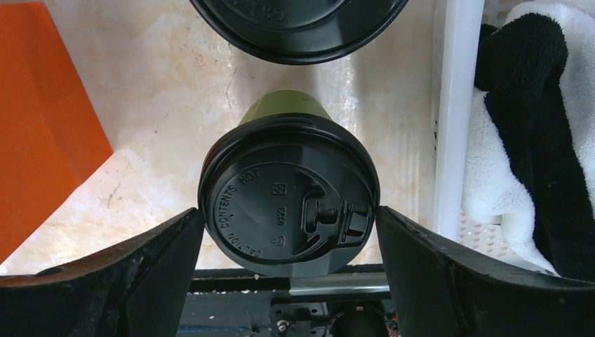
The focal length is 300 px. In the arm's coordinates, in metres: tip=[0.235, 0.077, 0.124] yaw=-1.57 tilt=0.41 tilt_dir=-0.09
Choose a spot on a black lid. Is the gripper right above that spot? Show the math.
Black lid: at (290, 187)
Spot straight below the gripper: (289, 212)
Error right in the image ≈ 0.000 m
Error up in the image ≈ 0.018 m
Image right, in the arm's axes = (cos(yaw), sin(yaw)) = (cos(-1.57), sin(-1.57)) = (0.001, -1.000)
Image up, in the arm's axes = (-sin(yaw), cos(yaw)) = (1.000, 0.001)
Move = error right × image right + error up × image up = 0.000 × (0.001, -1.000) + 0.018 × (1.000, 0.001) = (0.018, 0.000) m
Goal = tip + move = (0.235, 0.077) + (0.018, 0.000) = (0.253, 0.077) m
Length of the move = √(0.018² + 0.000²) = 0.018 m
Lined up (within 0.02 m)? 0.018 < 0.02, so yes
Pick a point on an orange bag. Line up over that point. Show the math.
Orange bag: at (55, 145)
Spot straight below the gripper: (289, 212)
Error right in the image ≈ -0.144 m
Error up in the image ≈ 0.015 m
Image right, in the arm's axes = (cos(yaw), sin(yaw)) = (cos(-1.57), sin(-1.57)) = (0.001, -1.000)
Image up, in the arm's axes = (-sin(yaw), cos(yaw)) = (1.000, 0.001)
Move = error right × image right + error up × image up = -0.144 × (0.001, -1.000) + 0.015 × (1.000, 0.001) = (0.015, 0.144) m
Goal = tip + move = (0.235, 0.077) + (0.015, 0.144) = (0.250, 0.221) m
Length of the move = √(0.015² + 0.144²) = 0.145 m
Lined up before moving (within 0.02 m)? 0.145 ≥ 0.02, so no
